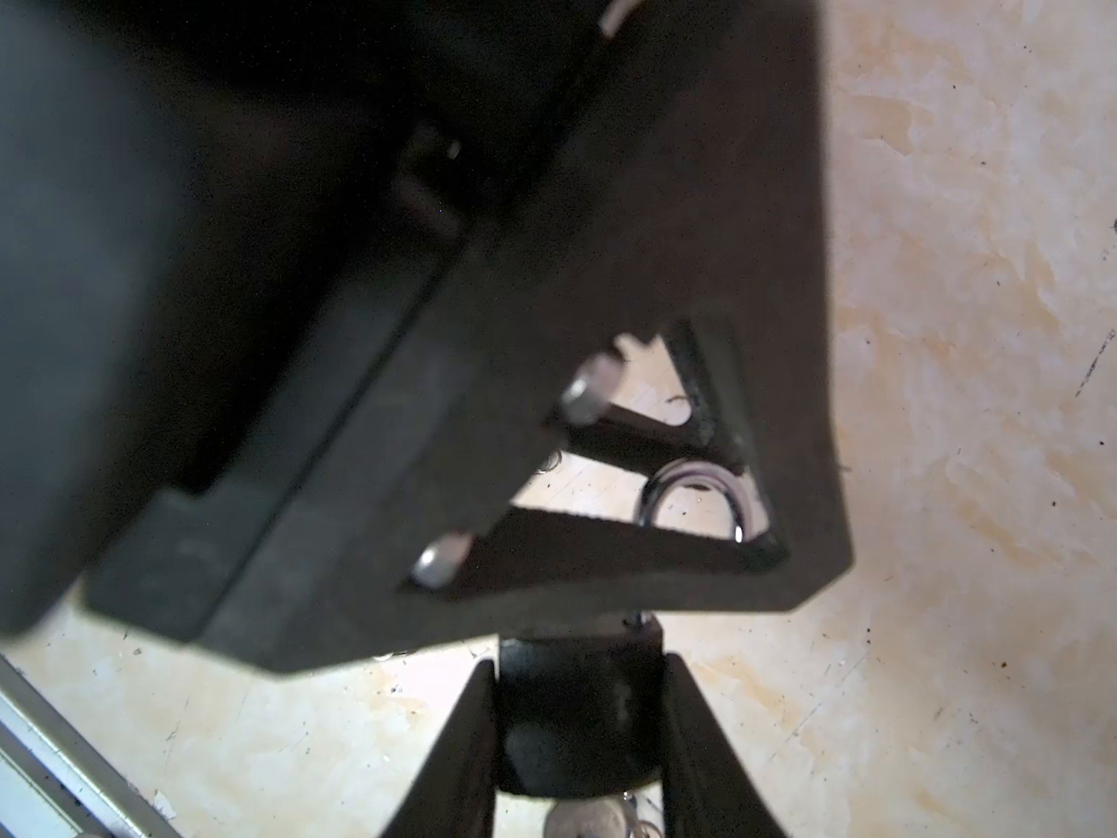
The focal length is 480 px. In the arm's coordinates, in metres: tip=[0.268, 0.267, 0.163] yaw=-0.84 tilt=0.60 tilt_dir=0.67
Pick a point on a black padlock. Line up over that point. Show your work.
Black padlock: at (577, 711)
Going straight down, the gripper lands at: (565, 692)
Offset right in the image ≈ 0.002 m
Offset up in the image ≈ 0.002 m
Image right, in the arm's axes = (cos(yaw), sin(yaw)) = (cos(-0.84), sin(-0.84)) = (0.667, -0.745)
Image up, in the arm's axes = (-sin(yaw), cos(yaw)) = (0.745, 0.667)
Move = offset right * image right + offset up * image up = 0.002 * (0.667, -0.745) + 0.002 * (0.745, 0.667) = (0.003, 0.000) m
Target = tip + move = (0.268, 0.267) + (0.003, 0.000) = (0.271, 0.267) m
Distance to move = sqrt(0.003^2 + 0.000^2) = 0.003 m
Lined up already (within 0.02 m)? 0.003 < 0.02, so yes
